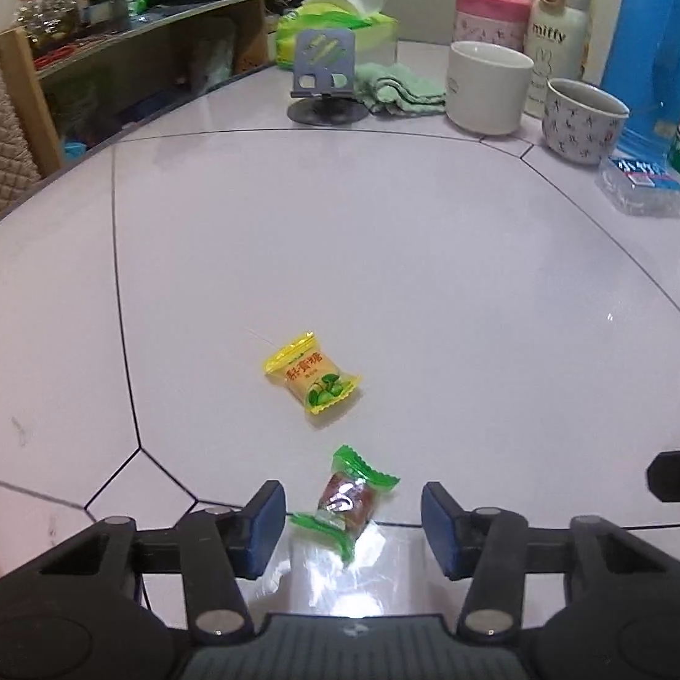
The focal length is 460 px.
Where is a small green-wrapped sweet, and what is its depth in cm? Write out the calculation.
Pixel: (351, 493)
Endpoints: (324, 533), (371, 467)
Span in the image = √((371 − 324)² + (533 − 467)²) = 81 px
True span ≈ 3.5 cm
Distance = focal length × true span / span in the image = 460 × 3.5 / 81 = 19.9 cm
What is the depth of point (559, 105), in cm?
34.2
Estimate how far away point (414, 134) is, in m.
0.399
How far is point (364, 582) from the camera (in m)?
0.184
